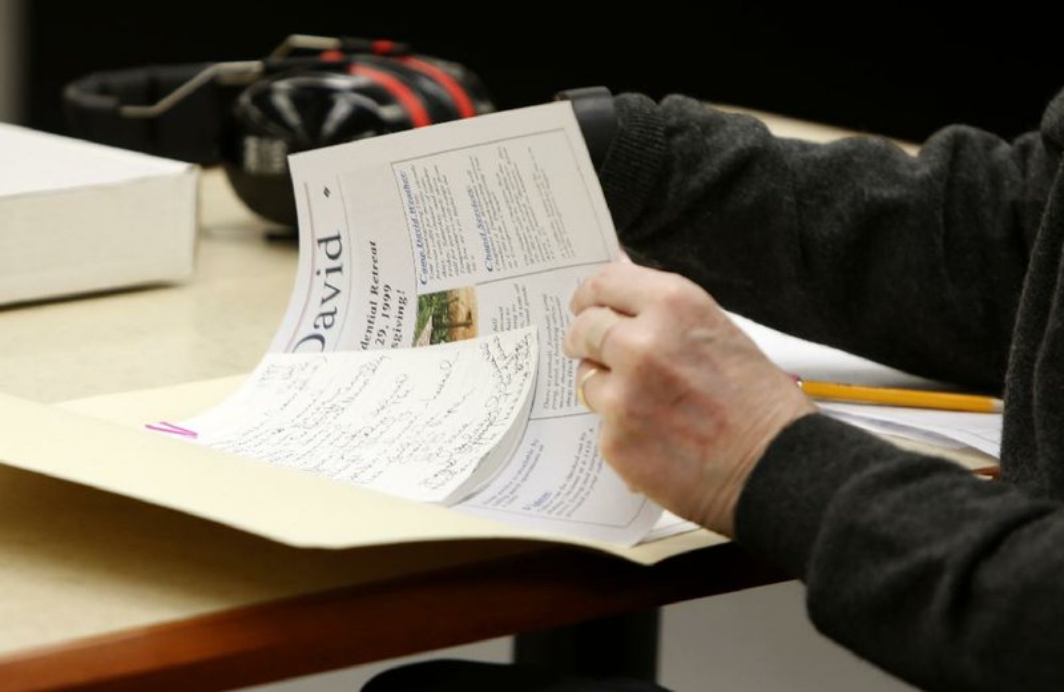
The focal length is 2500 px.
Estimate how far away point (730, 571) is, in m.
1.225
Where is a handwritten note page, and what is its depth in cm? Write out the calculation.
Pixel: (386, 414)
Opposite edges: (184, 427), (530, 403)
Size in pixels = √((530 − 184)² + (427 − 403)²) = 347 px
Real size ≈ 18.3 cm
Depth = focal length × real size ÷ size in pixels = 2500 × 18.3 ÷ 347 = 131.8 cm
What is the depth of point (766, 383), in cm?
123.2
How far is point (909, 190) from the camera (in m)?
1.540
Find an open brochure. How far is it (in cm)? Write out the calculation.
Pixel: (442, 326)
Opposite edges: (438, 502), (446, 127)
Size in pixels = √((446 − 438)² + (502 − 127)²) = 375 px
Real size ≈ 19.8 cm
Depth = focal length × real size ÷ size in pixels = 2500 × 19.8 ÷ 375 = 132.0 cm
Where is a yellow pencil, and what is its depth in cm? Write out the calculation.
Pixel: (902, 397)
Opposite edges: (796, 381), (1000, 405)
Size in pixels = √((1000 − 796)² + (405 − 381)²) = 205 px
Real size ≈ 12.1 cm
Depth = focal length × real size ÷ size in pixels = 2500 × 12.1 ÷ 205 = 147.6 cm
